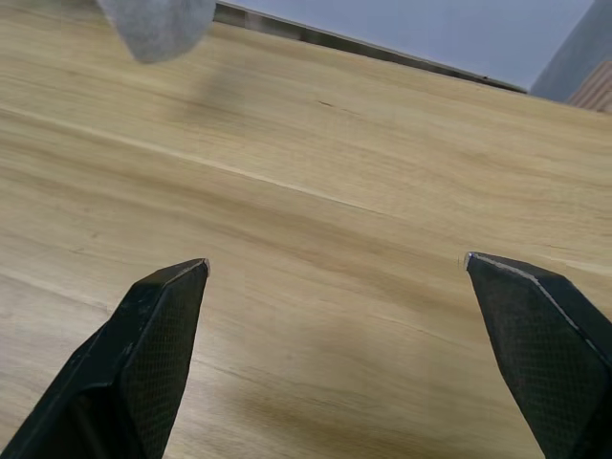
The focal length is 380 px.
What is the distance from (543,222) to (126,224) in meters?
0.213

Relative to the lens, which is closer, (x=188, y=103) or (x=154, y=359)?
(x=154, y=359)

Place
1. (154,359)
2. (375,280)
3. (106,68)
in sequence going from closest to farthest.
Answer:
(154,359) → (375,280) → (106,68)

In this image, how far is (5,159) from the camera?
19.8 centimetres

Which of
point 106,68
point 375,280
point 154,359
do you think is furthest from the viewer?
point 106,68

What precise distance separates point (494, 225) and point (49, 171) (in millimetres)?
236

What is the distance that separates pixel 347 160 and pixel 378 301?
0.084 meters

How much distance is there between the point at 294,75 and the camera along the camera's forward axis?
0.245 meters

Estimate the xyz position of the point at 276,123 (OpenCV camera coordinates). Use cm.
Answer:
(-1.8, -6.2, 22.1)

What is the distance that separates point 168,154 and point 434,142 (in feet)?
0.499

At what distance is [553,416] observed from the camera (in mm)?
66

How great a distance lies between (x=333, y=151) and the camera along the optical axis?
0.697 ft

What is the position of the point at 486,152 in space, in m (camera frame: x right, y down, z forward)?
(0.105, -0.045, 0.219)

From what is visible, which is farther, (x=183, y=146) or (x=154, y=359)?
(x=183, y=146)

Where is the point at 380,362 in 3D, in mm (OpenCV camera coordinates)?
(29, 53, 149)

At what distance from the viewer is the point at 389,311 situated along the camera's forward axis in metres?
0.162

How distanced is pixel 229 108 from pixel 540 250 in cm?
18.8

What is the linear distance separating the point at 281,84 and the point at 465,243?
0.148 metres

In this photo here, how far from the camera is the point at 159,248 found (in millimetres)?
176

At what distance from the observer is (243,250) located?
0.176 metres

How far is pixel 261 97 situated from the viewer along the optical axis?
0.233 metres

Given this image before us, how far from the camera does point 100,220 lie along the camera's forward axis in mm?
182
